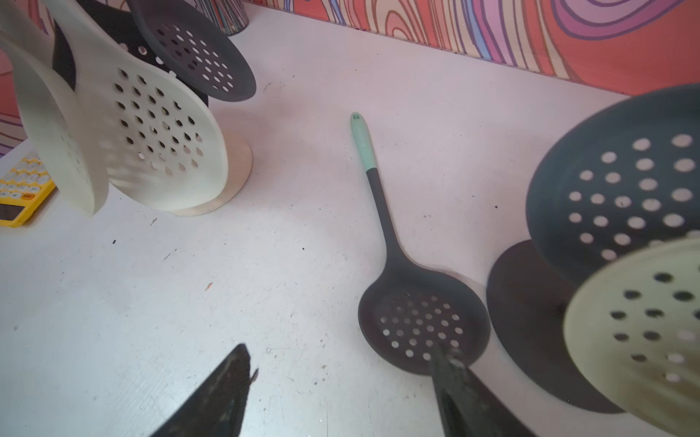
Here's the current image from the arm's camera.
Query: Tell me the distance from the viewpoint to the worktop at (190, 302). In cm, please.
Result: Roughly 26.8 centimeters.
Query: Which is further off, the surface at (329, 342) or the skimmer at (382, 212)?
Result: The skimmer at (382, 212).
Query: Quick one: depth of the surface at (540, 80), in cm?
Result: Roughly 37.9 centimeters.
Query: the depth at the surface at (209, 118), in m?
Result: Roughly 0.192 meters.
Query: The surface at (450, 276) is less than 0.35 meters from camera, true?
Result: Yes.
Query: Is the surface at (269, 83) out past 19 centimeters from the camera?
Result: Yes.
